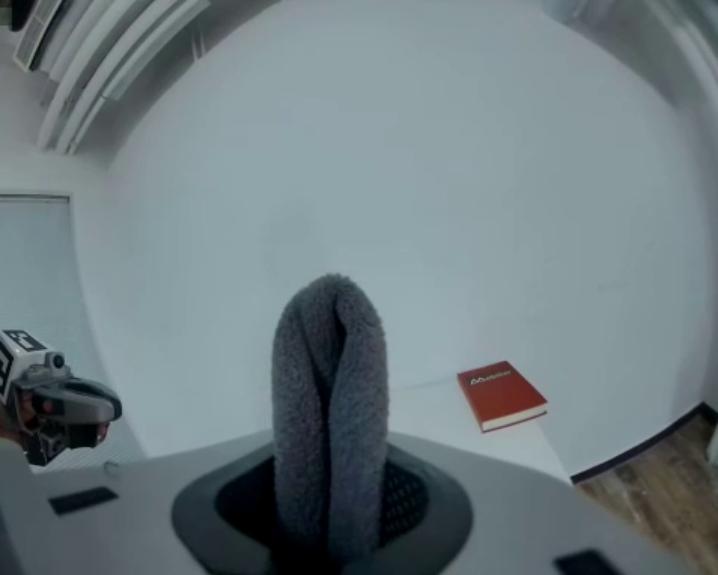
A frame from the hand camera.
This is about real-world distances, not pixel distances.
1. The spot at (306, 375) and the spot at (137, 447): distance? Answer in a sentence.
The straight-line distance between the spot at (306, 375) and the spot at (137, 447) is 1.792 m.
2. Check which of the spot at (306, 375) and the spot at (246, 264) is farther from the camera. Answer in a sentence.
When the spot at (306, 375) and the spot at (246, 264) are compared by camera distance, the farther is the spot at (246, 264).
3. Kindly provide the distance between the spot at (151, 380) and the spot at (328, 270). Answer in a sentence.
The vector from the spot at (151, 380) to the spot at (328, 270) has a length of 1.149 m.
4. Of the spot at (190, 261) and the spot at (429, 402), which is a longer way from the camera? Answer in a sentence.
As for the spot at (190, 261) and the spot at (429, 402), the farther away is the spot at (190, 261).
